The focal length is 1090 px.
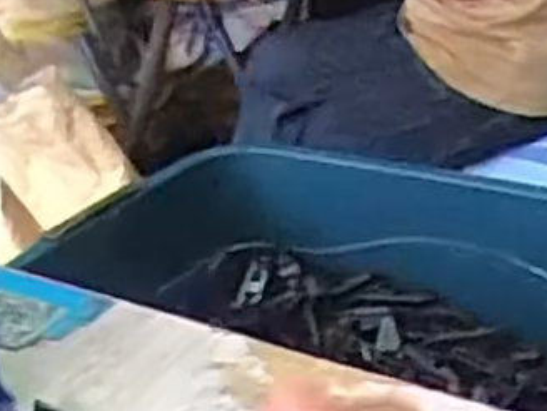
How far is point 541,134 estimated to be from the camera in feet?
5.115

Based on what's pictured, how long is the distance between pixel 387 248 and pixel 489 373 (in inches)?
5.91

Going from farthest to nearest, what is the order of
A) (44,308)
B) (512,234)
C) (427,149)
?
(427,149) > (512,234) > (44,308)

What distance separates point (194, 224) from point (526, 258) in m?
0.307

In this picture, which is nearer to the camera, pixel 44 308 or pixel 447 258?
pixel 44 308

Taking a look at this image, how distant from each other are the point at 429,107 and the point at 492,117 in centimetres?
9.1

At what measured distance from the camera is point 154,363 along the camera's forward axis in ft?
2.105

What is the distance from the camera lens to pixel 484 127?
5.115 ft

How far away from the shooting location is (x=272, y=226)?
1.048 m

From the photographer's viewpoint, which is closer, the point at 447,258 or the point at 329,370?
the point at 329,370

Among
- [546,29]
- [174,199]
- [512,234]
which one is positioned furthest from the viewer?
[546,29]

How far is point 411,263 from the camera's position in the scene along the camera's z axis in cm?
100.0

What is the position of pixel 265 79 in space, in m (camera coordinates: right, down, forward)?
(-0.011, -0.193, 1.663)

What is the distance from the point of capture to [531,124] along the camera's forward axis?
156.5cm

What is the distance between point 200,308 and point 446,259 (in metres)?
0.242

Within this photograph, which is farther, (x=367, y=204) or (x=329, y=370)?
(x=367, y=204)

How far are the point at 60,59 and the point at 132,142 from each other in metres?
0.276

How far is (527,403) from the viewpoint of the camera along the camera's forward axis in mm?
862

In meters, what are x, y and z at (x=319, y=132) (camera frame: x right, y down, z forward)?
(0.068, -0.108, 1.612)

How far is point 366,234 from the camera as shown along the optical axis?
1.020 metres

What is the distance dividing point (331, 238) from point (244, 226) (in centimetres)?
8.5

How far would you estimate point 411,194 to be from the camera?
99.9 cm

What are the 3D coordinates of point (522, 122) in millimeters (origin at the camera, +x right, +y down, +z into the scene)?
(361, -119, 1562)
